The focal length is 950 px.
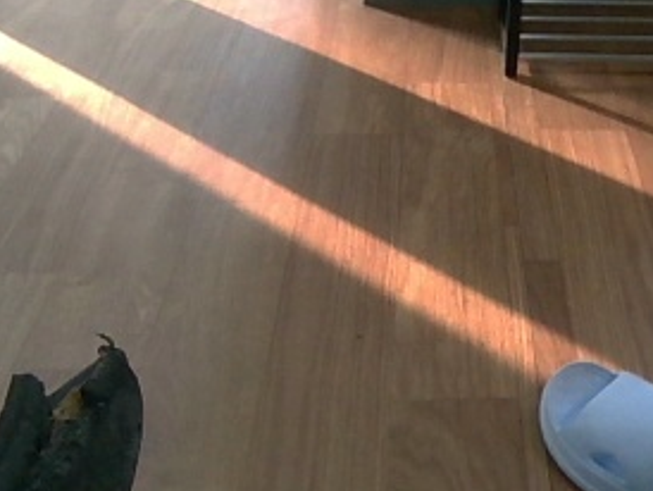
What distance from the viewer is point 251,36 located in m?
1.323

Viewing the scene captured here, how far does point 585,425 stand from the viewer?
69.0 centimetres

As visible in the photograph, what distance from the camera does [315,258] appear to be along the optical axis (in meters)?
0.910

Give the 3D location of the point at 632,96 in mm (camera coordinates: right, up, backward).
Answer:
(374, 181, -1121)

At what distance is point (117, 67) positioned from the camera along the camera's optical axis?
1270 millimetres

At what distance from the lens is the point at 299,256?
3.004 ft

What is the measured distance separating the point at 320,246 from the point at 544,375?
0.261 m

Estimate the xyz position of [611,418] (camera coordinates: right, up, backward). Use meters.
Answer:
(0.207, -0.126, -0.681)

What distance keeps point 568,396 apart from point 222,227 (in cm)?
39.8

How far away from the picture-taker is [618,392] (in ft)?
2.284

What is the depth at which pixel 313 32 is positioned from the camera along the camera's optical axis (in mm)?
1327

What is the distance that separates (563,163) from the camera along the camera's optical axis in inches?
39.89

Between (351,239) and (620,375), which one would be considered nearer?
(620,375)

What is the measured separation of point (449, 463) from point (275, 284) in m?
0.253

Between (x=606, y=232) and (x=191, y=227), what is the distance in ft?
1.346

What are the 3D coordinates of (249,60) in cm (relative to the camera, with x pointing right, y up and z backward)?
(-10.0, 24.4, -126.0)

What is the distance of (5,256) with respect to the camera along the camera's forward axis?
949 mm

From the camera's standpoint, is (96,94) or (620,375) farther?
(96,94)

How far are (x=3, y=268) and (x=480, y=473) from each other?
1.631 ft

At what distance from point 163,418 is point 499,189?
42.1 cm

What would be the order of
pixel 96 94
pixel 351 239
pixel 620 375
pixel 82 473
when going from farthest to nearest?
1. pixel 96 94
2. pixel 351 239
3. pixel 620 375
4. pixel 82 473

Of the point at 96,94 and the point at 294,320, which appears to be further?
the point at 96,94

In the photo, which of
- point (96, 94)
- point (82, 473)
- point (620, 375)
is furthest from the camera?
point (96, 94)
